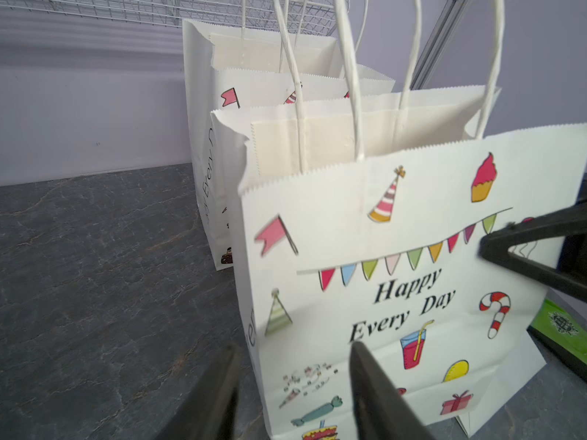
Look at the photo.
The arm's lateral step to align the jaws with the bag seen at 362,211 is 3.8 centimeters right.
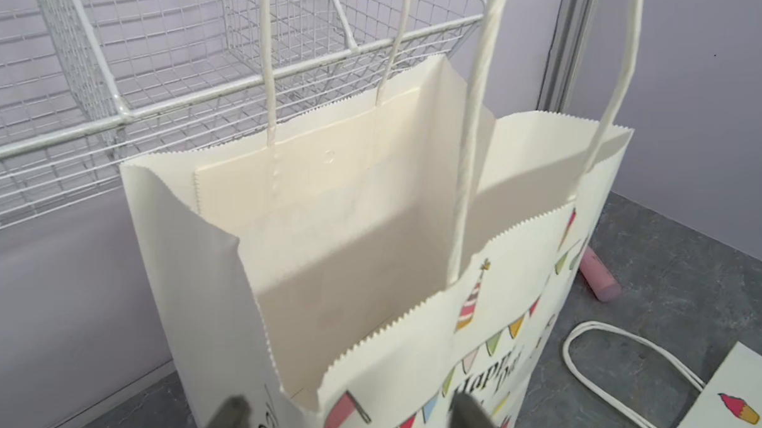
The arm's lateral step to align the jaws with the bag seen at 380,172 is 2.5 centimeters right.
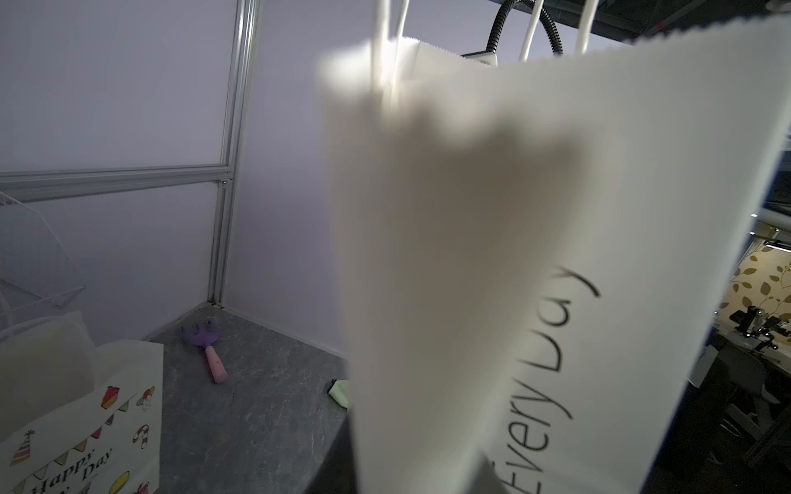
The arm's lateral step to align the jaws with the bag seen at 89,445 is 34.9 centimeters left.
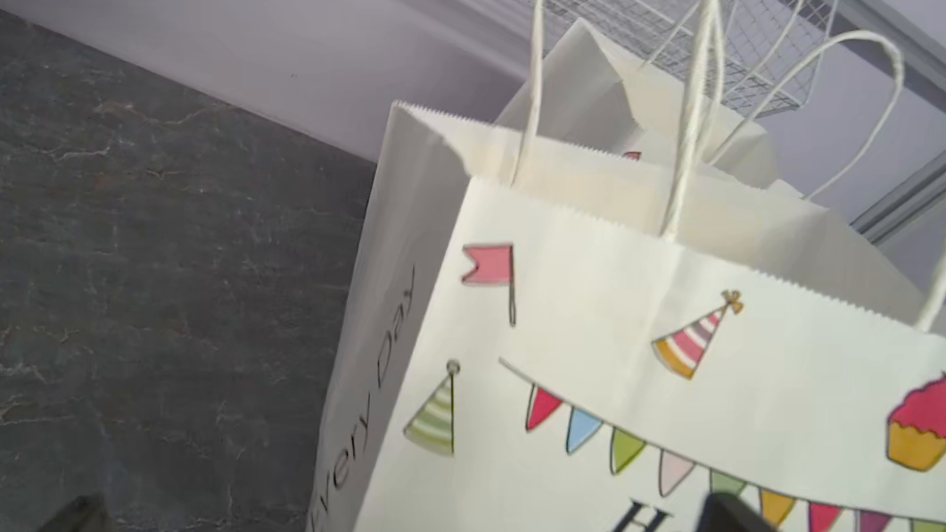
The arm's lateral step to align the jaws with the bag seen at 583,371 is 5.3 centimeters right.
